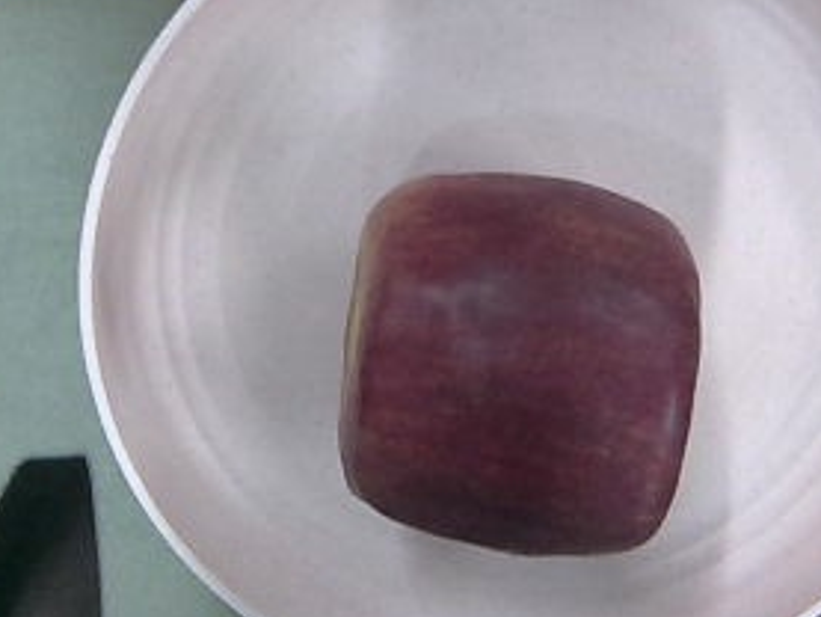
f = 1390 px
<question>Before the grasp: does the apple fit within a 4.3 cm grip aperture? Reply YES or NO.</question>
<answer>NO</answer>
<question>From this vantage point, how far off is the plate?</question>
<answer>30.2 cm</answer>
